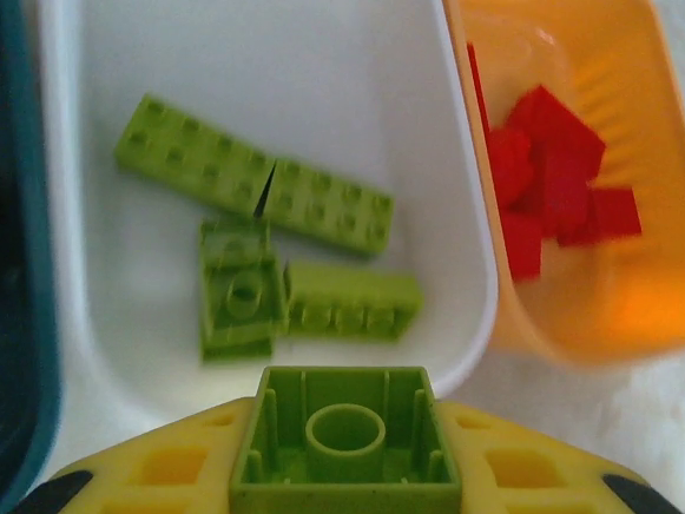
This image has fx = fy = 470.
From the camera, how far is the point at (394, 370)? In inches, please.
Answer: Depth: 3.7 in.
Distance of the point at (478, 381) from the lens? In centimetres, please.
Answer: About 26.1 cm from the camera.
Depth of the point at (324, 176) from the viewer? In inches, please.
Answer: Roughly 8.8 in from the viewpoint.
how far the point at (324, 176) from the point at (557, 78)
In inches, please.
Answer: I'd say 8.5 in.
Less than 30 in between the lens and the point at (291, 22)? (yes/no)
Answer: yes
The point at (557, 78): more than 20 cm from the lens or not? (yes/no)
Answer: yes
